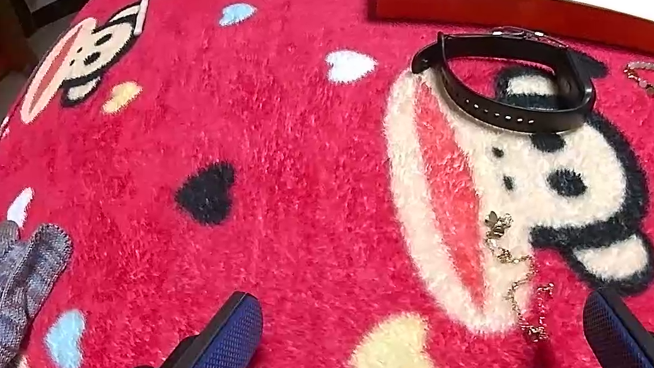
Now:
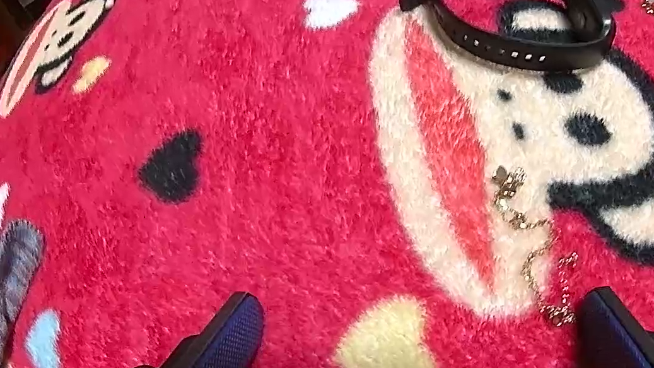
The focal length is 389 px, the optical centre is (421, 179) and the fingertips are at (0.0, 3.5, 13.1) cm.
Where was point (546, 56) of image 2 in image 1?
[534, 120]
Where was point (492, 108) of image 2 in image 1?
[487, 163]
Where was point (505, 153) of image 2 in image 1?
[496, 200]
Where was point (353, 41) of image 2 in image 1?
[370, 97]
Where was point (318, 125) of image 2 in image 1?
[340, 169]
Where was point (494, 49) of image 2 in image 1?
[491, 112]
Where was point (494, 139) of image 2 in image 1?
[487, 189]
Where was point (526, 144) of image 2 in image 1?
[514, 194]
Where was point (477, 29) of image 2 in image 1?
[476, 94]
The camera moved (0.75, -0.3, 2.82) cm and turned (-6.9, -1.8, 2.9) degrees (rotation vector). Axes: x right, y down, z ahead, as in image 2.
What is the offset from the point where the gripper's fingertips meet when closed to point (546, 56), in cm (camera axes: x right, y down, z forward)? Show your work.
Match in image 1: (534, 120)
Lens distortion: small
Corrected for the turn = (534, 120) rotated by (6.9, 1.8, -2.9) degrees = (546, 64)
Parallax in y = 64 - 56 = 8 px, too small to triangulate
Depth by eye: about 15.0 cm
Right of the camera: about 5.2 cm
Down from the camera: about -5.1 cm
Offset = (right, down, depth) - fingertips = (5.2, -5.1, 15.0) - (0.0, 3.5, 13.1) = (5.2, -8.6, 1.9) cm
Between the fingers? no
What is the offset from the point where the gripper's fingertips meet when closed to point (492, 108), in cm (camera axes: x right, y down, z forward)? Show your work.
Match in image 1: (487, 163)
Lens distortion: small
Corrected for the turn = (487, 163) rotated by (6.9, 1.8, -2.9) degrees = (498, 112)
Parallax in x = 498 - 492 = 6 px, too small to triangulate
Depth by eye: about 14.9 cm
Right of the camera = (x - centre x) * depth / focal length = (492 - 421) * 14.9 / 389 = 2.7 cm
Down from the camera = (y - centre y) * depth / focal length = (108 - 179) * 14.9 / 389 = -2.7 cm
Offset = (right, down, depth) - fingertips = (2.7, -2.7, 14.9) - (0.0, 3.5, 13.1) = (2.7, -6.2, 1.8) cm
Between the fingers? no
